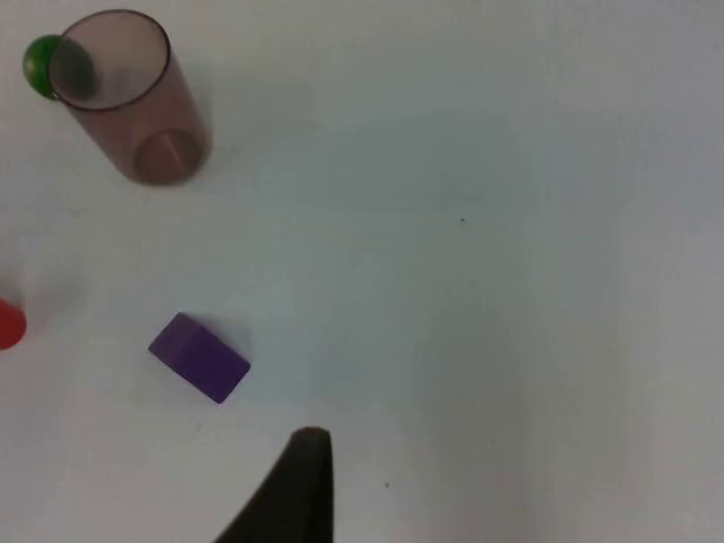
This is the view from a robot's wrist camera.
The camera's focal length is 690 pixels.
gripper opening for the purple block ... 30 mm
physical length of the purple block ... 56 mm
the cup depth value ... 365 mm
